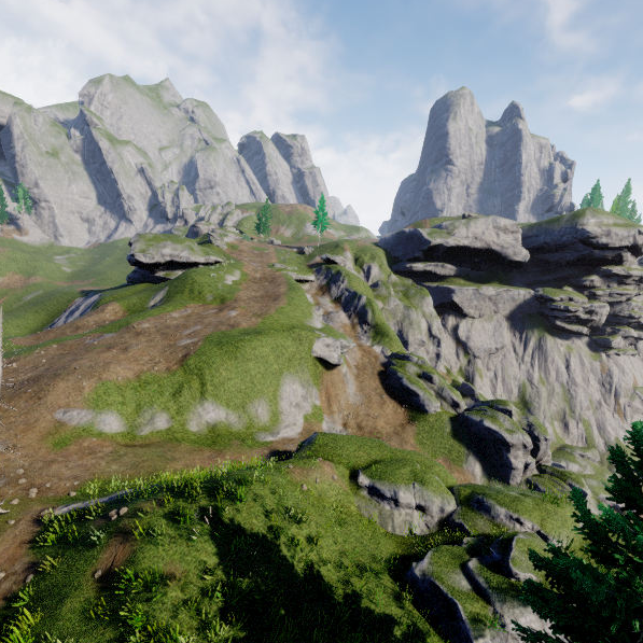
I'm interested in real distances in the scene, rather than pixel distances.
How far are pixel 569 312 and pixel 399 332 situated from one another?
33.0 meters

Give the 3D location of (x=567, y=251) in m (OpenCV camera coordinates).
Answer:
(45.19, -12.89, 64.48)

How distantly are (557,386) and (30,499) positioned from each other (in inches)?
2846

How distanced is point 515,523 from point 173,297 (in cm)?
3867

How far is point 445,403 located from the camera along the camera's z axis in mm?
34066

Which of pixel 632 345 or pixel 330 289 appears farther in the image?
pixel 632 345

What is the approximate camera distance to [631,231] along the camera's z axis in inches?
2388

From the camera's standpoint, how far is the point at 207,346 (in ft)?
95.0

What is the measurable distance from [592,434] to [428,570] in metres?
61.7

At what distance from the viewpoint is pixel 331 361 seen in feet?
106

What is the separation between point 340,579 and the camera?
43.0ft

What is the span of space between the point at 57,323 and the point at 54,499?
1731 inches

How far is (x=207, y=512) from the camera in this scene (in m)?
12.8

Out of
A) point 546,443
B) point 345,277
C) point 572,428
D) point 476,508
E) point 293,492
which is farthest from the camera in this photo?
point 572,428

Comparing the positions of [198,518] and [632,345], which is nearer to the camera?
[198,518]

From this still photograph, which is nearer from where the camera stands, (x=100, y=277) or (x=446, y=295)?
(x=446, y=295)

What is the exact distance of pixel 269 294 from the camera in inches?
1698

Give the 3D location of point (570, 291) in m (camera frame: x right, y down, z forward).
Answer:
(45.79, -5.54, 64.45)

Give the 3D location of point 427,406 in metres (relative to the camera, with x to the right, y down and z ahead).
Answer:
(10.01, 8.12, 33.00)

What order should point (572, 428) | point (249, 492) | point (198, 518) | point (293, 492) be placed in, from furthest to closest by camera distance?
point (572, 428) → point (293, 492) → point (249, 492) → point (198, 518)

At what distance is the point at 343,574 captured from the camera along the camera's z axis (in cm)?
1375

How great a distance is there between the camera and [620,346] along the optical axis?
6610cm

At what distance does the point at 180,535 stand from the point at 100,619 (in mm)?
2862
